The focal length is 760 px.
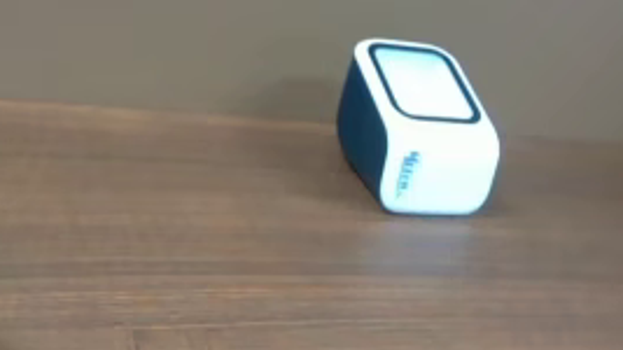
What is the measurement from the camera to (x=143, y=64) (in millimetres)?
599

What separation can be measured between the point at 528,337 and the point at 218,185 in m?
0.221

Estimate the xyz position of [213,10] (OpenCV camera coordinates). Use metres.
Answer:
(-0.078, -0.126, 0.597)

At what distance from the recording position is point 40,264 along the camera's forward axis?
394 millimetres

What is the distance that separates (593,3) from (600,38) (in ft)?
0.115

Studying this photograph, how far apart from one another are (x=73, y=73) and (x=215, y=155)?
0.133 meters

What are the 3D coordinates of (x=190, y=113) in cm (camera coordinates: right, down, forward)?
(-10.1, -5.0, 61.9)

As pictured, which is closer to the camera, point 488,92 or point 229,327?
point 229,327

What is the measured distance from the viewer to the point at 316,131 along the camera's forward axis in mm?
642

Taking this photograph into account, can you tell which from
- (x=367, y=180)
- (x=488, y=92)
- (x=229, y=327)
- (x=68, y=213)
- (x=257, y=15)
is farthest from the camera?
(x=488, y=92)

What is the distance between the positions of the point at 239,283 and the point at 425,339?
0.352 ft

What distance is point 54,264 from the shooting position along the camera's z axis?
15.63 inches

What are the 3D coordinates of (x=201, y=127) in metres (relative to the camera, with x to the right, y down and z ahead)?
(-0.088, -0.037, 0.601)

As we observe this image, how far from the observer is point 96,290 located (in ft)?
1.270

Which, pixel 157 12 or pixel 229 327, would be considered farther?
pixel 157 12

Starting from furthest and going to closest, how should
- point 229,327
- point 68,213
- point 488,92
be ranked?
point 488,92
point 68,213
point 229,327

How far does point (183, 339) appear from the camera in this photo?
1.212 feet

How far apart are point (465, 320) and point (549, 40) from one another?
345 mm

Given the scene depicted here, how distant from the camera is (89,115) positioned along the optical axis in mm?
577

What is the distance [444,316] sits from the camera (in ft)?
1.456

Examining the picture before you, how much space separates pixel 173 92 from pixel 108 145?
0.099 meters

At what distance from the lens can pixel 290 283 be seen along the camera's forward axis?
435 mm

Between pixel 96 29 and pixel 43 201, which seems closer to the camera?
pixel 43 201
